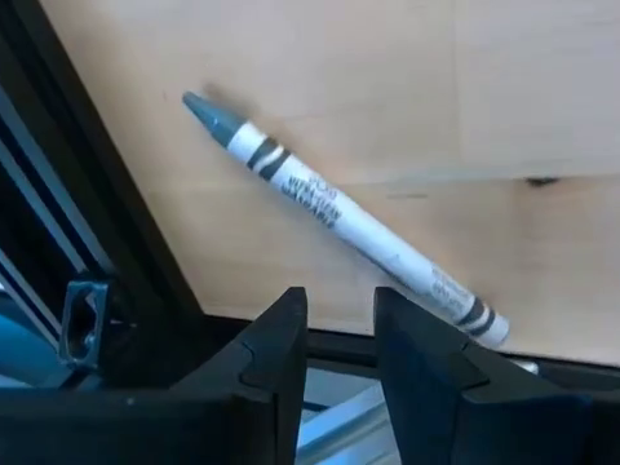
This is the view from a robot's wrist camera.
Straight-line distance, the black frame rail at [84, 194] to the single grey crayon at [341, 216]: 8 cm.
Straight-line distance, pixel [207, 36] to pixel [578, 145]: 8 cm.
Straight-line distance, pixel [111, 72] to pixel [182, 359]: 10 cm.
